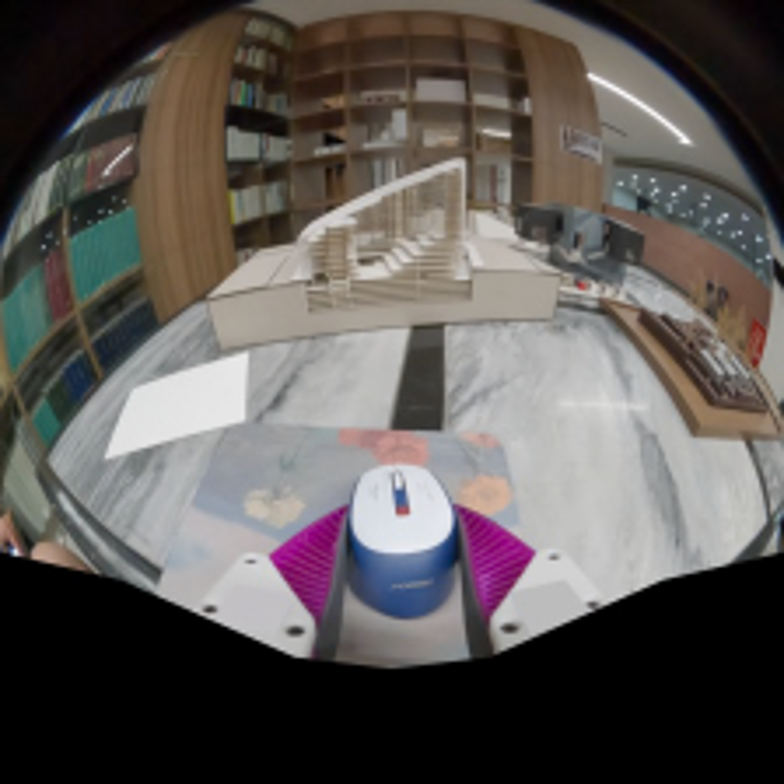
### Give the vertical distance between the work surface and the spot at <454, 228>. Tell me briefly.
Its height is 146 mm.

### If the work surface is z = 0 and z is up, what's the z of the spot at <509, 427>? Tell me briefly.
It's 0 mm up.

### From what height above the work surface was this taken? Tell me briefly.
The camera is at 193 mm.

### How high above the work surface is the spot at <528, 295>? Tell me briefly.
It's 47 mm up.

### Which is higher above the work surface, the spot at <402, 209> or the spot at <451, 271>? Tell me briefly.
It's the spot at <402, 209>.

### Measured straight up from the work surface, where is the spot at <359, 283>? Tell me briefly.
It's 72 mm up.

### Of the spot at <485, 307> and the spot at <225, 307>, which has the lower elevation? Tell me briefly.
The spot at <485, 307> is lower.

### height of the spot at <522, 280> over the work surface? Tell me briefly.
Its height is 72 mm.

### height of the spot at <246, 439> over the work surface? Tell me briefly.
Its height is 0 mm.

